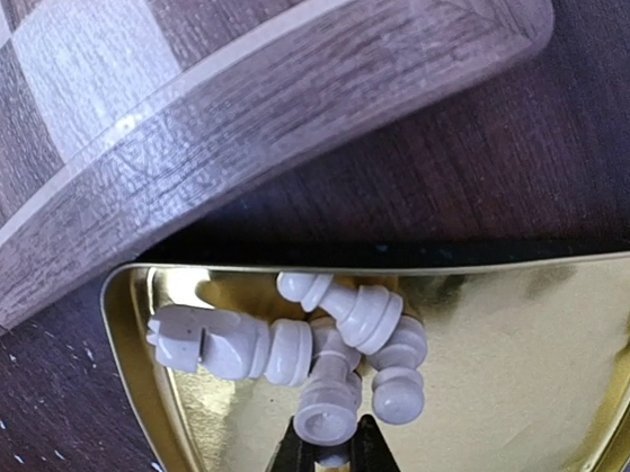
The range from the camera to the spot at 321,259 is 3 inches.
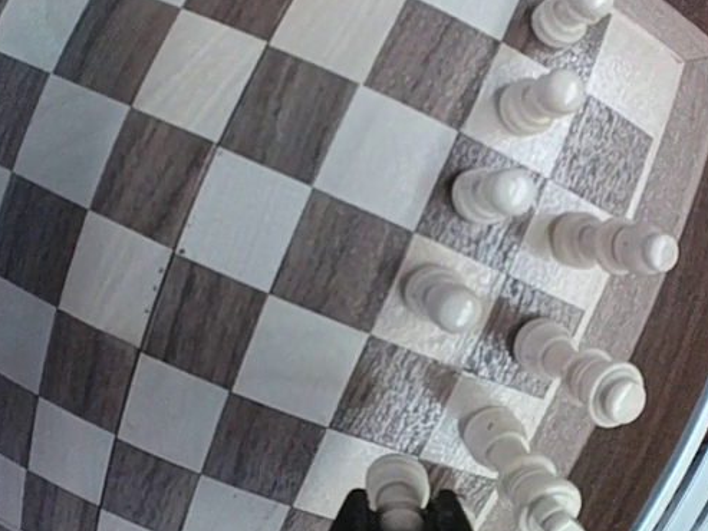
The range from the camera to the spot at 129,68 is 5 inches.
